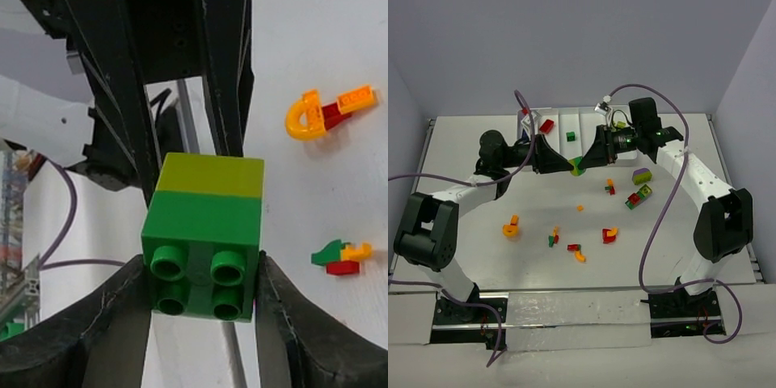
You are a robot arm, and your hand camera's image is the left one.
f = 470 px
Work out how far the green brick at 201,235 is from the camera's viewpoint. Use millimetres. That's 122 mm.
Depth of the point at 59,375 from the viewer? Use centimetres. Somewhere near 6.7 cm.
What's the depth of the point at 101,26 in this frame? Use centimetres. It's 14.6 cm away.
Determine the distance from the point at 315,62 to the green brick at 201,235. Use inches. Estimated: 16.3 in.
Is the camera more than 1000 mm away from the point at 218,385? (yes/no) no
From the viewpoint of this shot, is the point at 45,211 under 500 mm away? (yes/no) no
